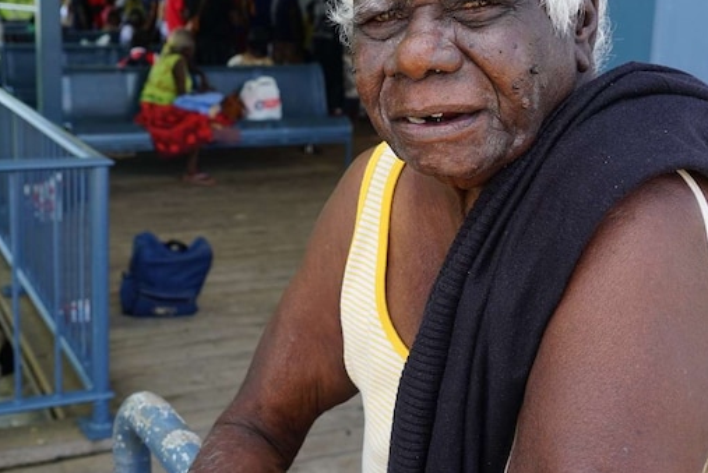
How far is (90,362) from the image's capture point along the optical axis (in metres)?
3.66

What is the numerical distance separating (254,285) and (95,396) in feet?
6.23

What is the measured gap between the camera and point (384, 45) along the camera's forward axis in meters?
1.03

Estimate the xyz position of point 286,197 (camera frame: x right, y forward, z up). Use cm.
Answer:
(-53, 754, 31)

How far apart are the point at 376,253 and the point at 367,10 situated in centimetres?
31

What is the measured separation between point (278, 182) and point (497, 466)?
7266mm

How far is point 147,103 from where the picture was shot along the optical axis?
7.40 m

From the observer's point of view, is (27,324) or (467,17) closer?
(467,17)

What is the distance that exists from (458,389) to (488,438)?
52mm

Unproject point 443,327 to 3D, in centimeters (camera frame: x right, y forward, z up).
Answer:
(9, 95, -9)

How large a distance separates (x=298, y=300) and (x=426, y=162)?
39cm

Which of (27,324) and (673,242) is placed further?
(27,324)

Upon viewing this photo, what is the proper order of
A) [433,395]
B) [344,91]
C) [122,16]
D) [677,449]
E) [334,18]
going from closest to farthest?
[677,449] < [433,395] < [334,18] < [344,91] < [122,16]

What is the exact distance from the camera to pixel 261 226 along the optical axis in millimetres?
6600

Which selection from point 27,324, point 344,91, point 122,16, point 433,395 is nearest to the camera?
point 433,395

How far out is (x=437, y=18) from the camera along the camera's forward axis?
983mm

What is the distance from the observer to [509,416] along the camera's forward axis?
899mm

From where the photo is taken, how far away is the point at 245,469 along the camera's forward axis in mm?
1259

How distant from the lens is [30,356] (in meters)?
4.39

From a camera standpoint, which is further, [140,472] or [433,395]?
[140,472]

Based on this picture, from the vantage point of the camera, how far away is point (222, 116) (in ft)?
25.0

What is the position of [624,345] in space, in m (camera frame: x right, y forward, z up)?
(0.22, 0.81, -0.09)

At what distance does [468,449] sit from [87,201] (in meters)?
2.85
